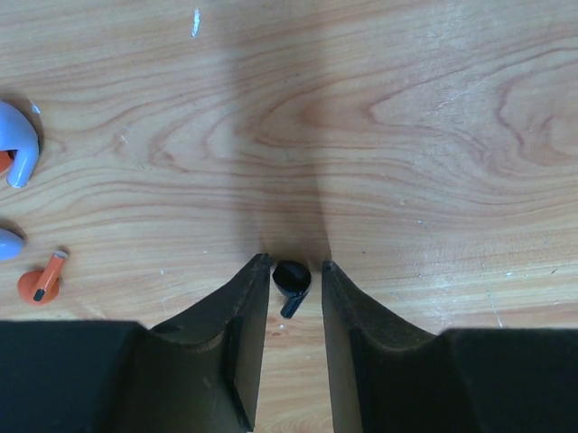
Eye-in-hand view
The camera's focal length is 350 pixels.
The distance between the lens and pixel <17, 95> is 0.115 meters.
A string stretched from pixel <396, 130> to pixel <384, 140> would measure 0.005 meters.
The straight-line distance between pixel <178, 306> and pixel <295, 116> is 0.111 meters.
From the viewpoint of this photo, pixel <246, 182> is 0.130 meters away.
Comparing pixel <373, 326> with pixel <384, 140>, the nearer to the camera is pixel <373, 326>.
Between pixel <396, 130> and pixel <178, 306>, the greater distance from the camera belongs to pixel <178, 306>.
